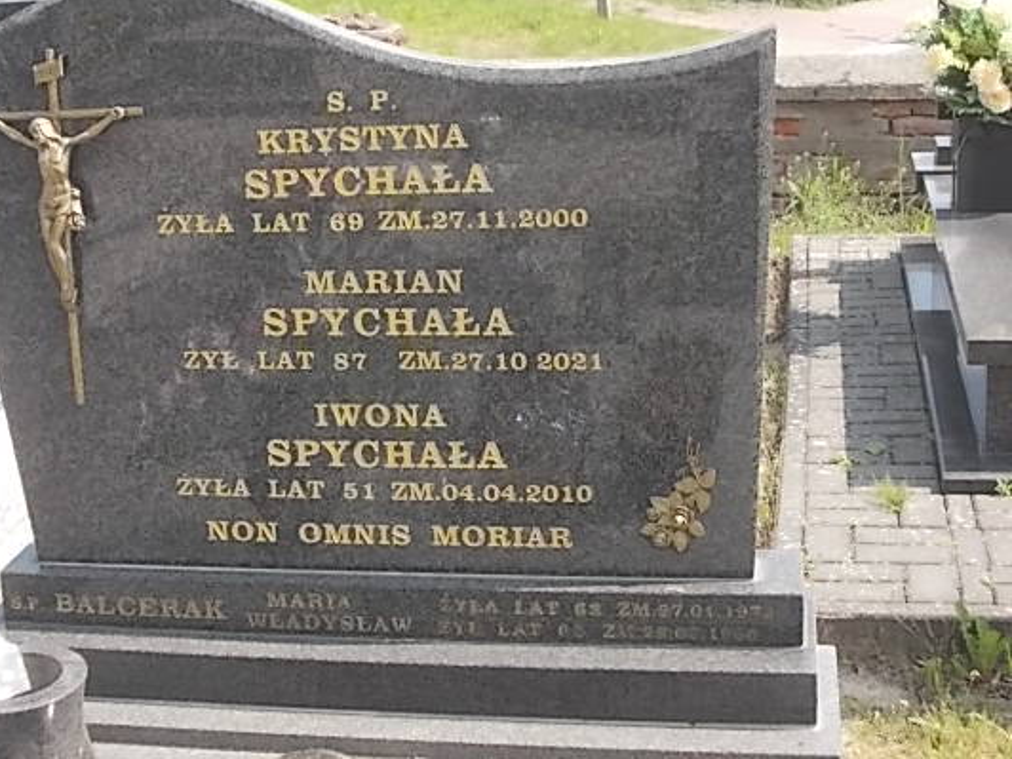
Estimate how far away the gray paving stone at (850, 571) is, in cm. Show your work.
Endpoints: (806, 571), (892, 574)
Real size ≈ 17.6 cm
Apparent size = √((892 − 806)² + (574 − 571)²) = 86 px
Focal length ≈ 1790 px
Distance = focal length × real size ÷ apparent size = 1790 × 17.6 ÷ 86 = 366.3 cm
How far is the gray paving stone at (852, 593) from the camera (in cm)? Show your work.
Endpoints: (811, 593), (903, 593)
Real size ≈ 18.3 cm
Apparent size = 903 − 811 = 92 px
Distance = focal length × real size ÷ apparent size = 1790 × 18.3 ÷ 92 = 356.1 cm
